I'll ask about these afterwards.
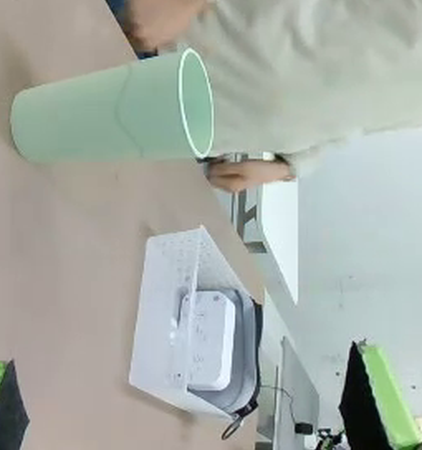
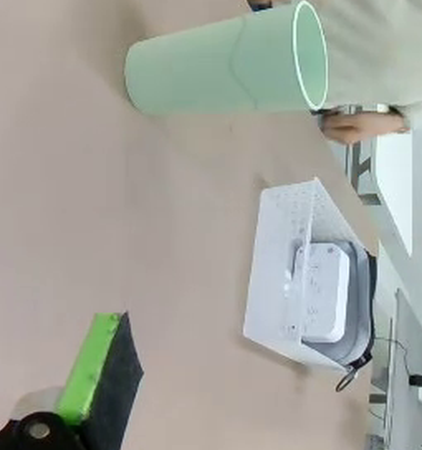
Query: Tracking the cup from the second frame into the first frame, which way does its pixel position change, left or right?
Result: left
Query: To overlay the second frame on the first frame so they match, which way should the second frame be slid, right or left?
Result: left
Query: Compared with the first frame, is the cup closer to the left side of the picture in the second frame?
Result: no
